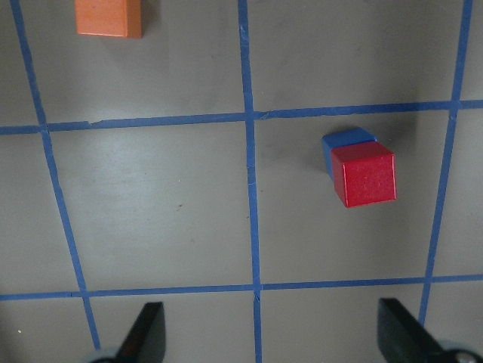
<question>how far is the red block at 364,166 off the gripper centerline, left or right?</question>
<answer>Right 0.102 meters.</answer>
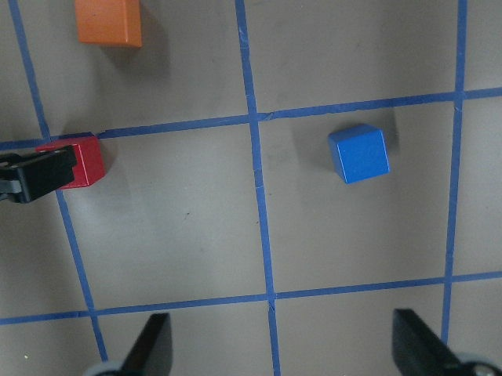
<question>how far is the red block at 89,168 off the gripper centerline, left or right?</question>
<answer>Left 0.192 meters.</answer>
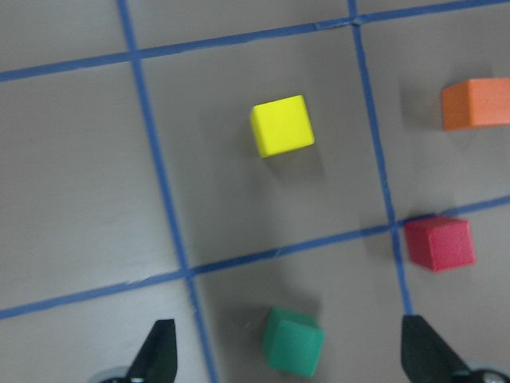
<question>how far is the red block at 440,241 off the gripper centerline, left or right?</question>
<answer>Right 0.175 meters.</answer>
